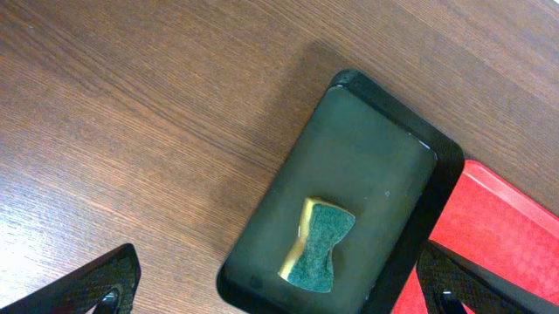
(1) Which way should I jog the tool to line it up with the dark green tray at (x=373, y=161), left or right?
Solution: From what I can see, right.
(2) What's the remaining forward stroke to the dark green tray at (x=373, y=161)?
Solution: Close to 236 millimeters.
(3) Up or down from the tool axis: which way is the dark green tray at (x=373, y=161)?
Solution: Go down.
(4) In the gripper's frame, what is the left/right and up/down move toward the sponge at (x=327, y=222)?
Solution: Shift 49 millimeters right and 122 millimeters down.
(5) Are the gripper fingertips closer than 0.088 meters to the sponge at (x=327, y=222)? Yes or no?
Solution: No.
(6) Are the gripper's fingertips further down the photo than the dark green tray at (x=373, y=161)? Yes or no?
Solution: Yes.
